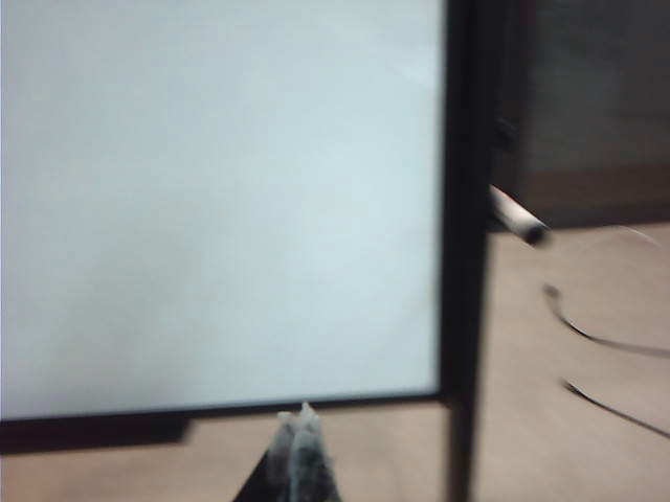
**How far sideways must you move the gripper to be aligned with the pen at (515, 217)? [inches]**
5 in to the right, roughly.

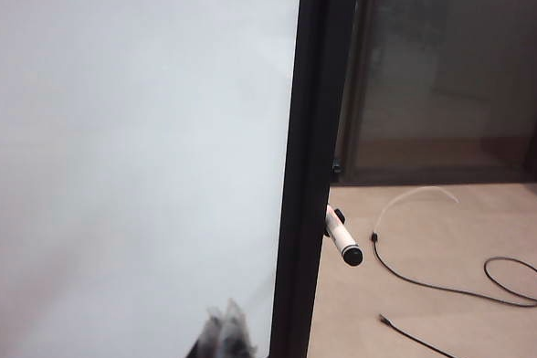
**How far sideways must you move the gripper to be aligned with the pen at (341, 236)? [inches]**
3 in to the right, roughly.

